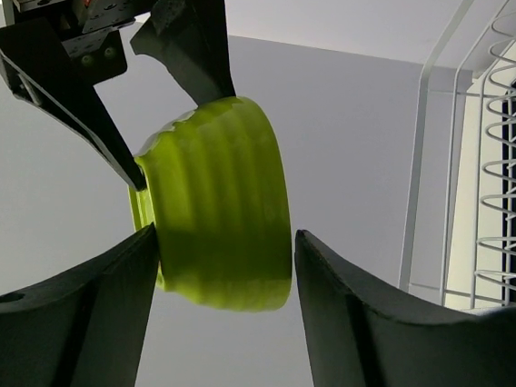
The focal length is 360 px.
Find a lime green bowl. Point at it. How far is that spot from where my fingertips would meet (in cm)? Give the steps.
Where the fingertips would meet: at (227, 236), depth ≈ 14.9 cm
Lime green bowl: at (213, 200), depth ≈ 13.2 cm
Forward = object depth - fingertip depth = 13.2 - 14.9 = -1.7 cm
Right of the fingertips ≈ -0.5 cm
Down from the fingertips ≈ -1.5 cm
Total distance = √(forward² + right² + down²) = √((-1.7)² + (-0.5)² + (-1.5)²) = 2.3 cm
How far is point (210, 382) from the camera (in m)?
0.570
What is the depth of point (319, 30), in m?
0.664
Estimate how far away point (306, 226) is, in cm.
62.1
